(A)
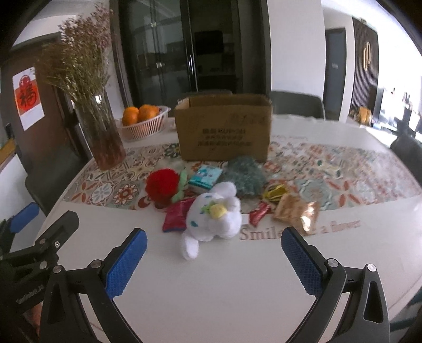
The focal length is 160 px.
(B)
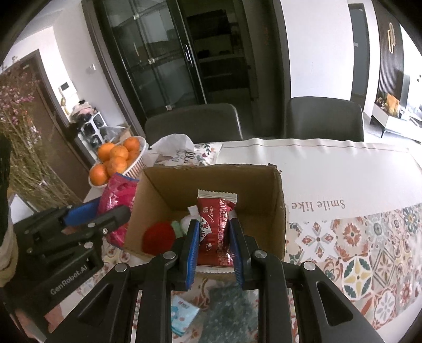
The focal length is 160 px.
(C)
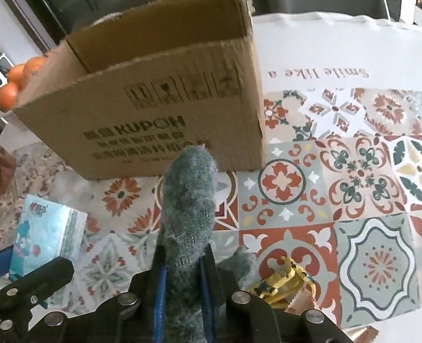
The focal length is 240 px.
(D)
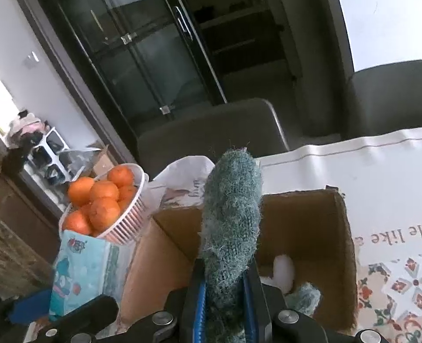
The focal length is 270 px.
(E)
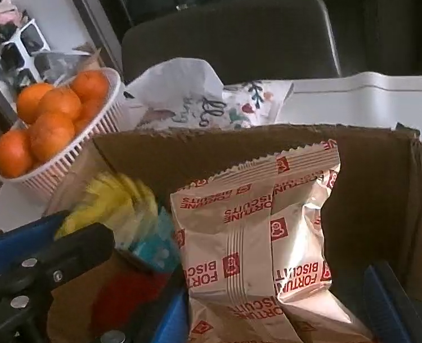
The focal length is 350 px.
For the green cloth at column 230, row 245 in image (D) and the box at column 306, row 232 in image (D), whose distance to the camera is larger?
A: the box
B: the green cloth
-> A
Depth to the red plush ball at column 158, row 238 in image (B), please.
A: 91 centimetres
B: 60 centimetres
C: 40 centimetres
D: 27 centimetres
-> D
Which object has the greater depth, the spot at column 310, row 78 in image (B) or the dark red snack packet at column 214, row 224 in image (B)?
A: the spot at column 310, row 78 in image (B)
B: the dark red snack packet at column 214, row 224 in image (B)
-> A
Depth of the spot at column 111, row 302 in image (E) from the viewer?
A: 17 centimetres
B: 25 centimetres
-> B
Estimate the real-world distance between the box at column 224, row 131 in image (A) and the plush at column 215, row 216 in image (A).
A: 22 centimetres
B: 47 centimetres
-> A
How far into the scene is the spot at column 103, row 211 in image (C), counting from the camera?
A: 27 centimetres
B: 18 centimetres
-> A
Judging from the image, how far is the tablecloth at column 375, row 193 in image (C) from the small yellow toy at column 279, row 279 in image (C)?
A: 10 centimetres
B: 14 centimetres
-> B
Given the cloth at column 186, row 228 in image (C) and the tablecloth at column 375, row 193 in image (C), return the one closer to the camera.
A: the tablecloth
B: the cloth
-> B
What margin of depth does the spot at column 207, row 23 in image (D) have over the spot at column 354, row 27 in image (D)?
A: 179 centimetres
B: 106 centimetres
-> A
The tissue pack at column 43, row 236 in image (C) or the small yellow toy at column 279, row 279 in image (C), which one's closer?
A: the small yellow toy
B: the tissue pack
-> B
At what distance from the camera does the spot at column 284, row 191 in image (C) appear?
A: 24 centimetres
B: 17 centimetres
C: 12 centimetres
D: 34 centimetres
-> A
